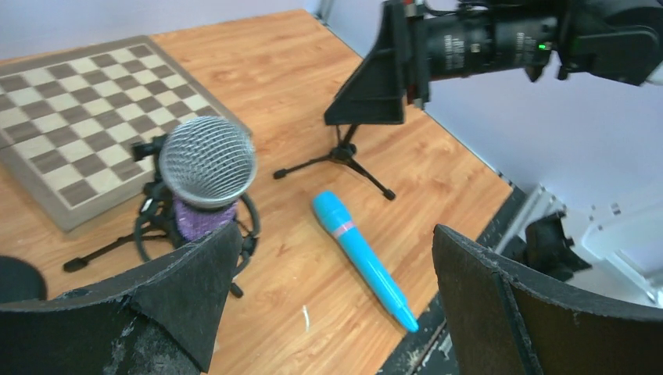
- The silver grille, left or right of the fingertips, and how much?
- left by 6.9 centimeters
